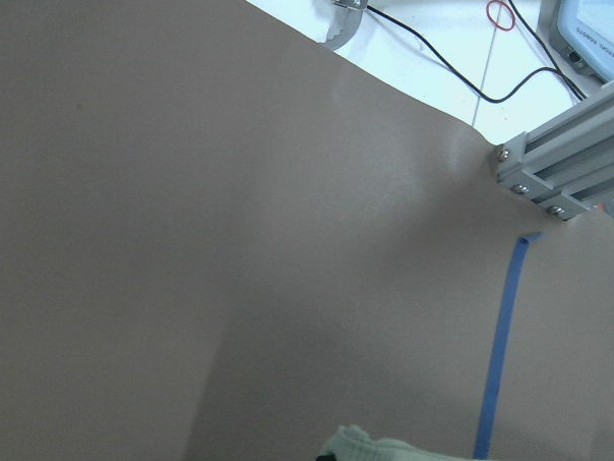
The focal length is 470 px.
Q: Please tell me the depth of the spot at pixel (409,4) as seen from the camera.
A: 0.504 m
Q: How far away from the viewer does the spot at pixel (99,381) sit?
A: 0.211 m
Q: Tell me whether the spot at pixel (116,103) is closer to the camera than the spot at pixel (45,437). True or false?
A: false
Q: dist the spot at pixel (409,4) to the spot at pixel (39,54)?
A: 0.389 m
Q: From where this photo was taken, how far away is the spot at pixel (39,54)?
A: 0.242 m
Q: How far apart, point to point, are the spot at pixel (329,269) and the spot at pixel (116,103)?
A: 0.145 m
Q: Say the depth of the spot at pixel (329,269).
A: 0.267 m
